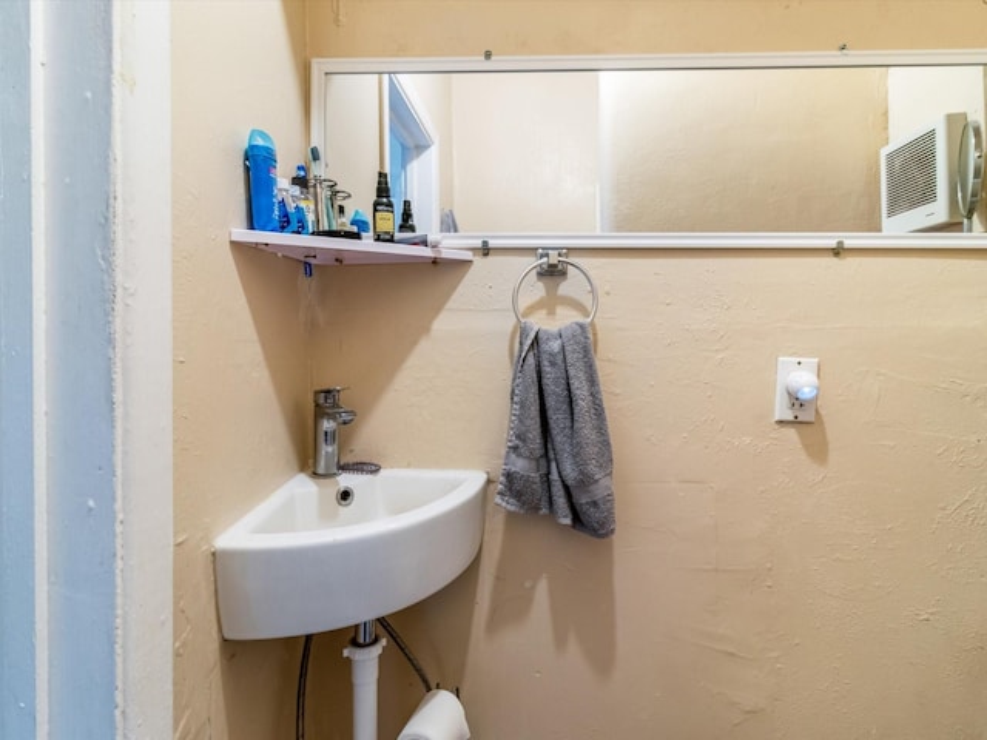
So how long's the outlet cover plate? Roughly is fine.

12 cm

I want the one farther from the camera, the blue toiletry bottle near (262, 181) or the outlet cover plate.

the outlet cover plate

Set the gripper width for the small bottle on shelf near (383, 211): how wide is it? Roughly is fine.

3 cm

Tell me if the chrome towel ring would slide into a 30 cm opening without touching the sides.

yes

What's the outlet cover plate's width? Roughly is fine.

8 cm

what length is the blue toiletry bottle near (262, 181)
Roughly is fine.

15 cm

